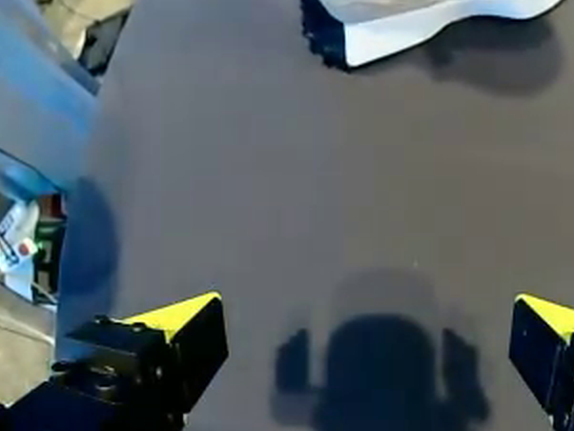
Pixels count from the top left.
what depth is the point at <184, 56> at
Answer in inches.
13.1 inches
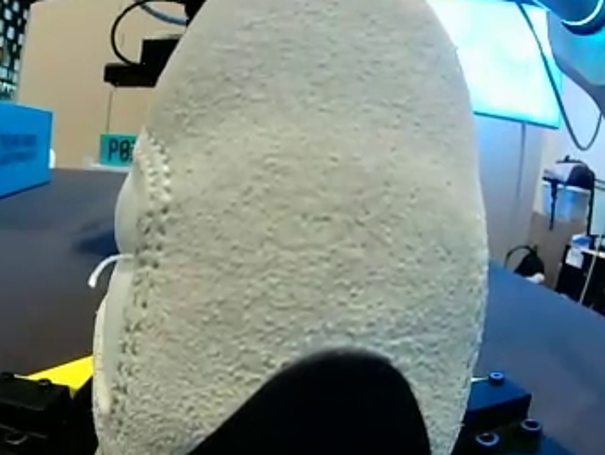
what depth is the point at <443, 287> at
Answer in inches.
2.6 inches
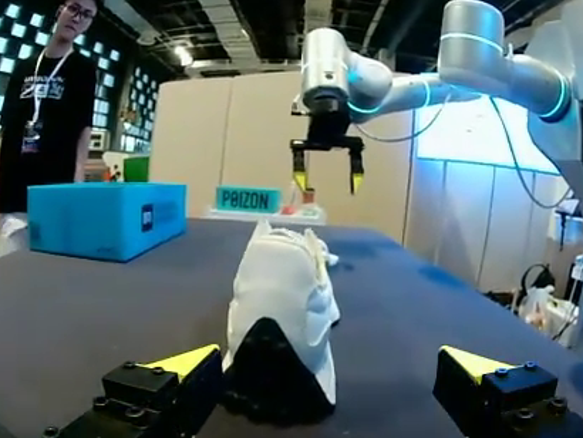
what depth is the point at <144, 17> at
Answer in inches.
187.2 inches
